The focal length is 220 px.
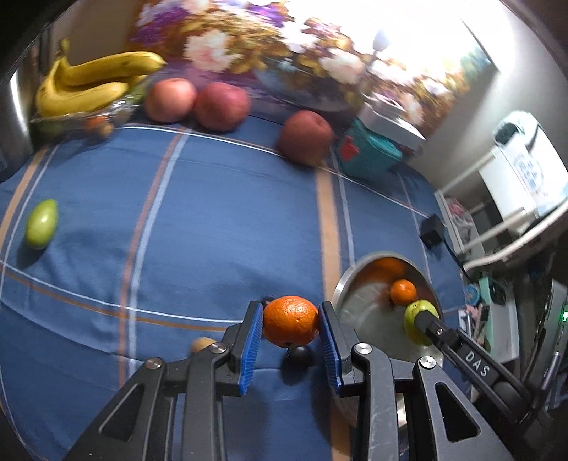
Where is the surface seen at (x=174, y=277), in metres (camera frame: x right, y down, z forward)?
(-0.102, 0.025, 0.177)

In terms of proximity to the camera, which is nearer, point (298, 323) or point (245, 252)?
point (298, 323)

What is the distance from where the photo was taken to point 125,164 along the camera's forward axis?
0.619 feet

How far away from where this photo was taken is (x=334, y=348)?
0.267 ft

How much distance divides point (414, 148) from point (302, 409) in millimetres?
415

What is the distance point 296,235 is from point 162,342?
7.01 inches

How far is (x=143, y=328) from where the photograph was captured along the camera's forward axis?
14.7 cm

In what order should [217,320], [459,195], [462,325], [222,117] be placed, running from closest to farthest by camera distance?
[217,320], [222,117], [462,325], [459,195]

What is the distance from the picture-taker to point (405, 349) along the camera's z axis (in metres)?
0.258

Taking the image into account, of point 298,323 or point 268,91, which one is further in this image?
point 268,91

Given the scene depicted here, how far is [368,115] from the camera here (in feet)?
0.884

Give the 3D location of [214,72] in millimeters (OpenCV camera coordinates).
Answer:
(-110, -268, 235)

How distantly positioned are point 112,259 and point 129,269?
22 mm

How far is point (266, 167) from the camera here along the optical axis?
0.272m

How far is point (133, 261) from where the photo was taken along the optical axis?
163 millimetres

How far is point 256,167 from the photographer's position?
0.869ft

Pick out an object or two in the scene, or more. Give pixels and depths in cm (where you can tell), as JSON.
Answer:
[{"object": "teal box", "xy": [369, 153], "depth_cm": 29.9}, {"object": "steel bowl", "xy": [358, 294], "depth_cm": 25.7}, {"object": "dark fruit", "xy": [300, 356], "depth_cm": 17.7}, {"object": "tan fruit", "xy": [202, 344]}, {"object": "black adapter", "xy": [432, 231], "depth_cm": 35.4}]

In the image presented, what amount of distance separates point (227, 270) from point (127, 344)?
11.8 centimetres
